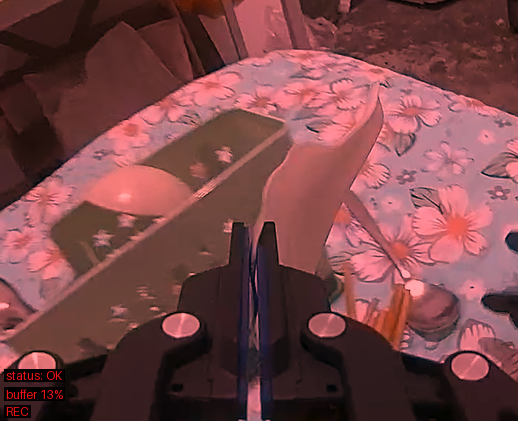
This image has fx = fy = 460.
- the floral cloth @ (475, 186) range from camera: 34.6cm
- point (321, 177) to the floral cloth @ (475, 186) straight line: 24.6cm
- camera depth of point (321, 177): 15.5cm
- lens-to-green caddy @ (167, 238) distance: 21.5cm
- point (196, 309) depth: 9.5cm
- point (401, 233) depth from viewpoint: 34.1cm
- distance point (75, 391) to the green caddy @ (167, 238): 14.3cm
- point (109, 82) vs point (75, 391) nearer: point (75, 391)
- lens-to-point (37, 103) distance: 130.3cm
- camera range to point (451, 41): 155.9cm
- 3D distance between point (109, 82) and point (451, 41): 125.2cm
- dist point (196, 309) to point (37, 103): 143.1cm
